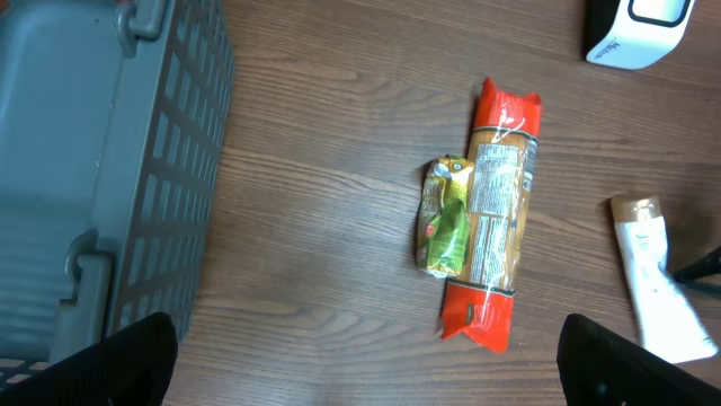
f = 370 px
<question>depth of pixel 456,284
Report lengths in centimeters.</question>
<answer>~41.5 centimetres</answer>
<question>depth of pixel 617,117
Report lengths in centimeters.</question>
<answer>~47.7 centimetres</answer>
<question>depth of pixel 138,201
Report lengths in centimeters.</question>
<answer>~18.3 centimetres</answer>
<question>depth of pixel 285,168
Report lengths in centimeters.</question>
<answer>~42.9 centimetres</answer>
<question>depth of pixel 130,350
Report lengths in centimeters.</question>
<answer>~7.9 centimetres</answer>
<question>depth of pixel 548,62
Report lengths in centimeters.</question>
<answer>~47.3 centimetres</answer>
